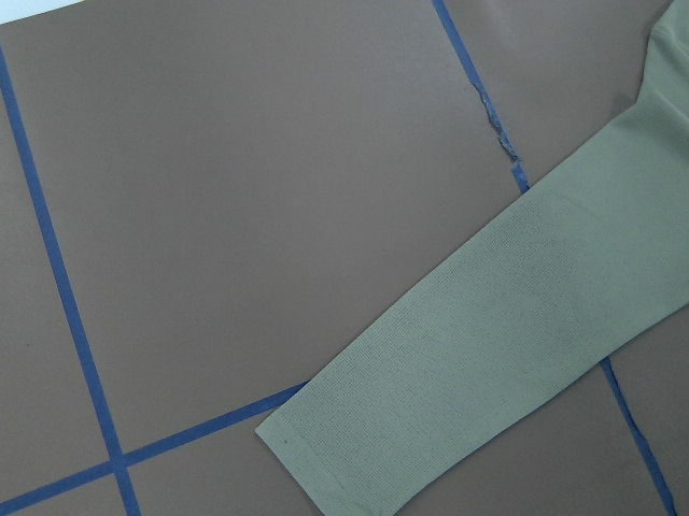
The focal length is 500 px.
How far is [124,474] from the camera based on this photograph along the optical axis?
0.39 metres

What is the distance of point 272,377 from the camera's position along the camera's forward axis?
410 mm

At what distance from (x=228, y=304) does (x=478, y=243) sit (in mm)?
222

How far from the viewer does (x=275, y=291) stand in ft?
1.39

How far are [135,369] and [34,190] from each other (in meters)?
0.18

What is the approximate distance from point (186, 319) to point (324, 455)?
0.16 m

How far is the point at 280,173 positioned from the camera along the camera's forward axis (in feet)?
1.45

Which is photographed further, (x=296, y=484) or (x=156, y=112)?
(x=156, y=112)

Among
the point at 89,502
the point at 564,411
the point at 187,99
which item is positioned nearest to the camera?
the point at 89,502

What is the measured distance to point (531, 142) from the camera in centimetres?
46.4

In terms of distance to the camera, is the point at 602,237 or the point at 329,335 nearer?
the point at 329,335

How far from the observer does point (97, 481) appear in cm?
38.8

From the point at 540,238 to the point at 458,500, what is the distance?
0.766 ft

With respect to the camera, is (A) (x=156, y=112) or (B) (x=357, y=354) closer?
(B) (x=357, y=354)

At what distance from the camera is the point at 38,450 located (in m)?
0.39

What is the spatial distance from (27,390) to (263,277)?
8.07 inches

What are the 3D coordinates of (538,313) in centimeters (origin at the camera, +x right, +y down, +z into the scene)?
(16.8, 4.6, 43.4)

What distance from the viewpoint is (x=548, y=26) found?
48.7 cm

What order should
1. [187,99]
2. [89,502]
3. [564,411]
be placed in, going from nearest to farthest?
1. [89,502]
2. [564,411]
3. [187,99]

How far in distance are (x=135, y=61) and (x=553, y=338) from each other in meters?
0.44

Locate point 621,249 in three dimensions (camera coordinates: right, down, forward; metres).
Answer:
(0.249, -0.010, 0.450)

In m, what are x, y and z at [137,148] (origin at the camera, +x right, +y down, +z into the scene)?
(-0.181, -0.098, 0.437)

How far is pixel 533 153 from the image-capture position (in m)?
0.46
